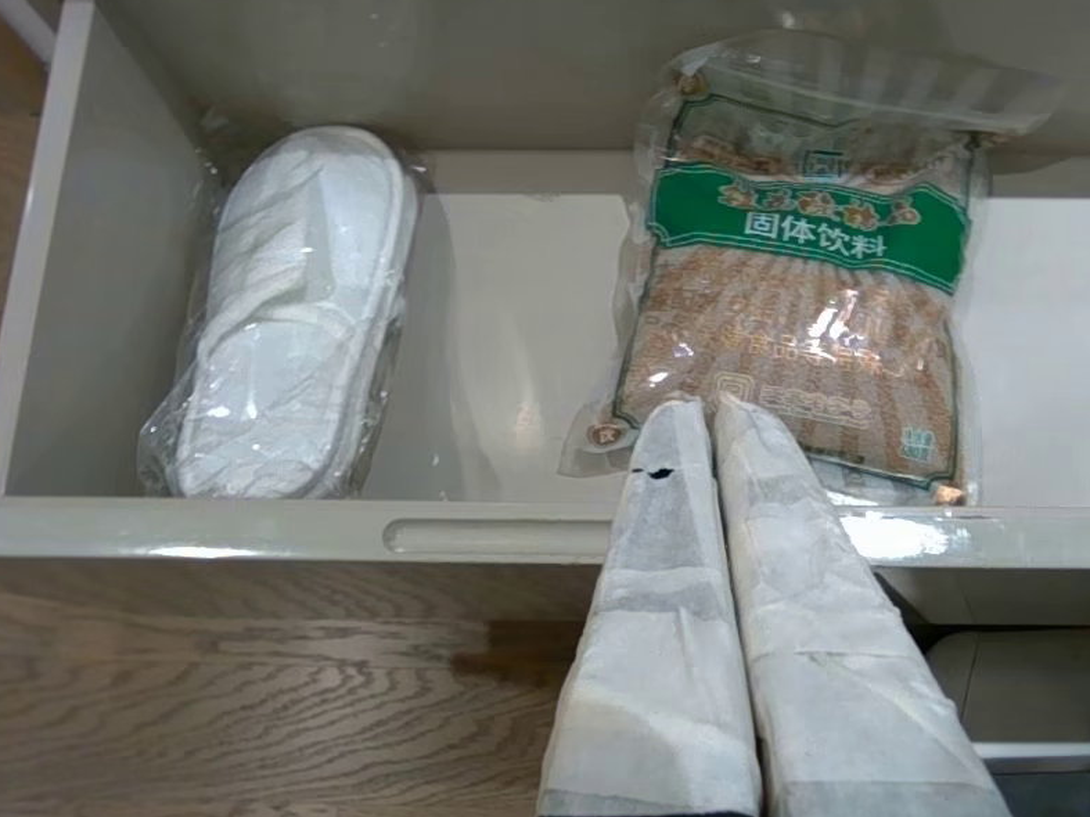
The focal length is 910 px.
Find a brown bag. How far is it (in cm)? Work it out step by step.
Position in the image: (802, 290)
Edges: (642, 215), (956, 288)
Size in the image = √((956 - 642)² + (288 - 215)²) = 322 px
True size ≈ 19.1 cm
Distance = focal length · true size / size in the image = 910 · 19.1 / 322 = 54.0 cm
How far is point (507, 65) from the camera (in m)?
0.51
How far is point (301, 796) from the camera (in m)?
0.86
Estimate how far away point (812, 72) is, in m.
0.50
